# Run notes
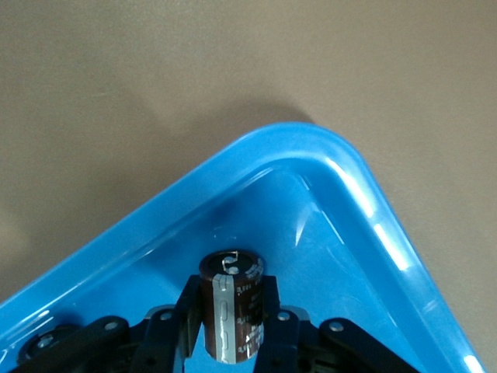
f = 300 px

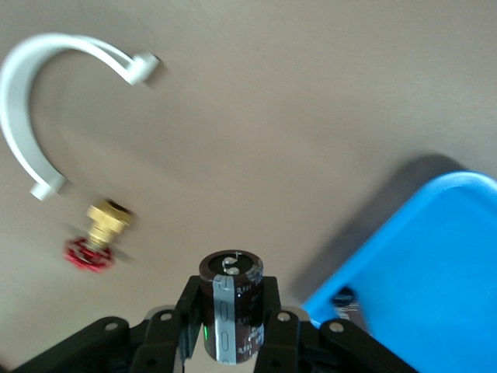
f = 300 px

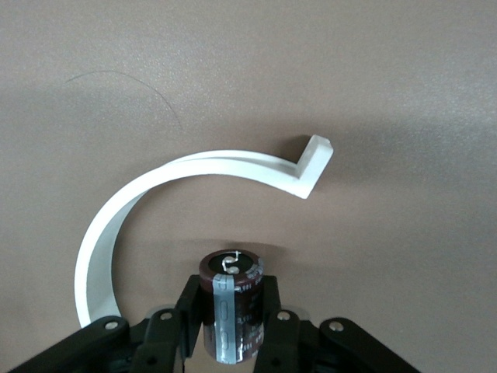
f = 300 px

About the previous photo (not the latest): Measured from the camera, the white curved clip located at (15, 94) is 28.9 cm away.
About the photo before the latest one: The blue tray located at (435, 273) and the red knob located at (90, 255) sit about 37.4 cm from each other.
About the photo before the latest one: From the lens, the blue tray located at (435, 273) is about 31.5 cm away.
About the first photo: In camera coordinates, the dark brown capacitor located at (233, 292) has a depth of 12.8 cm.
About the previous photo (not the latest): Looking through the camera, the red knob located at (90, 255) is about 33.1 cm away.
